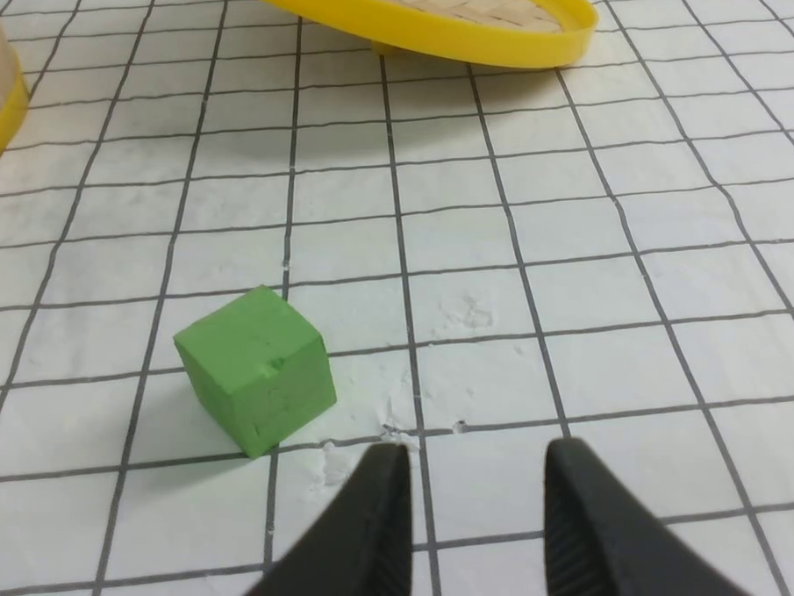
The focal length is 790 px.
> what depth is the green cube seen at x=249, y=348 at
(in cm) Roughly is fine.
24 cm
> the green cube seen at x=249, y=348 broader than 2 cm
Yes
